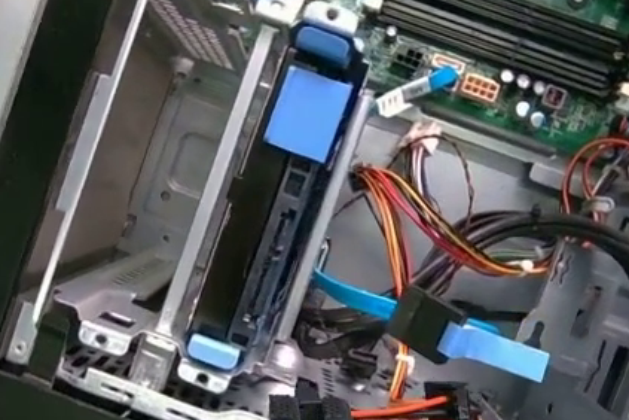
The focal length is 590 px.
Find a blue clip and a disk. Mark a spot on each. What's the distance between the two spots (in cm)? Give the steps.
Blue clip: pixel (211, 350), depth ≈ 18.7 cm
Disk: pixel (290, 206), depth ≈ 19.3 cm
Difference across the image ≈ 5.2 cm
Depth difference = 19.3 - 18.7 = 0.6 cm
Distance = sqrt(difference across the image^2 + depth difference^2) = sqrt(5.2^2 + 0.6^2) = 5.2 cm
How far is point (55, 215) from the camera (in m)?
0.184
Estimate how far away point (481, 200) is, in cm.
33.4
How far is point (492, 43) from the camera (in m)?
0.315
